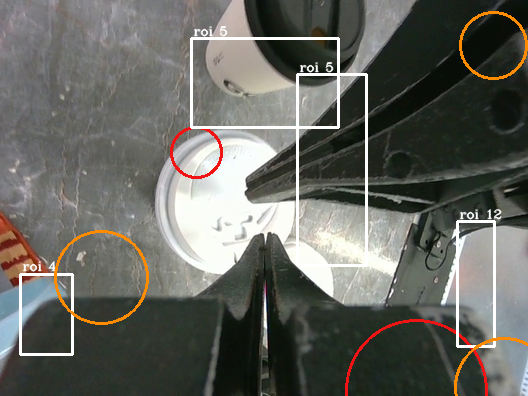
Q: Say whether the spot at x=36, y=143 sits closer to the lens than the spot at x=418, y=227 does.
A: yes
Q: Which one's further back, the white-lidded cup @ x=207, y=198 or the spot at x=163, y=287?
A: the spot at x=163, y=287
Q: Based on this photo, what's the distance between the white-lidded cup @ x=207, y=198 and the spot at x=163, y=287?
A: 136 mm
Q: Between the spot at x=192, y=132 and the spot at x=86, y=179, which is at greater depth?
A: the spot at x=192, y=132
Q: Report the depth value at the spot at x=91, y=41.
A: 238 mm
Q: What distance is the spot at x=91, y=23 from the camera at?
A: 238 mm
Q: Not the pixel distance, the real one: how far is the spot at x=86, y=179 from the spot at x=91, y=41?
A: 103 mm
